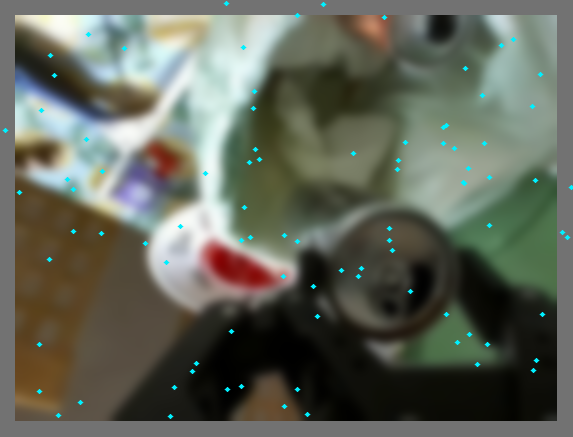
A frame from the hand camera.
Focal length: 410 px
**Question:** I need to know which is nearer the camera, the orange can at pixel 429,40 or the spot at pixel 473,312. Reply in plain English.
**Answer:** Going with the spot at pixel 473,312.

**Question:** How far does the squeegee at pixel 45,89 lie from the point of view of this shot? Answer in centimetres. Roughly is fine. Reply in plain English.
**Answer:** I'd say 46 cm.

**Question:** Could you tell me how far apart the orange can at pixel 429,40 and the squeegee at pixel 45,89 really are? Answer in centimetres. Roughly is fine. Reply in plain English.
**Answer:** 41 cm

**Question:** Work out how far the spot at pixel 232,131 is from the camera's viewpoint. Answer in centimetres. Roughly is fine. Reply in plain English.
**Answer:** Roughly 29 cm.

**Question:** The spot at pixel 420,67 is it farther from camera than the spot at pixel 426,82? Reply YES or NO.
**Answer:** NO

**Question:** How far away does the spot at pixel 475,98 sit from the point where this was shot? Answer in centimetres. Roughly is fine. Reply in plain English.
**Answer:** About 27 cm from the camera.

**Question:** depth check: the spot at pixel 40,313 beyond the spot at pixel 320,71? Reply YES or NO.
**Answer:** YES

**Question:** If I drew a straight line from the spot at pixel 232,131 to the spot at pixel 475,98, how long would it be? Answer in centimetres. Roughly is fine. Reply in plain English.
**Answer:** They're about 16 cm apart.

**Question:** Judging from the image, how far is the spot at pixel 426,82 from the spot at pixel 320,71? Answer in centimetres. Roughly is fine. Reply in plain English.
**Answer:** Somewhere around 15 cm.

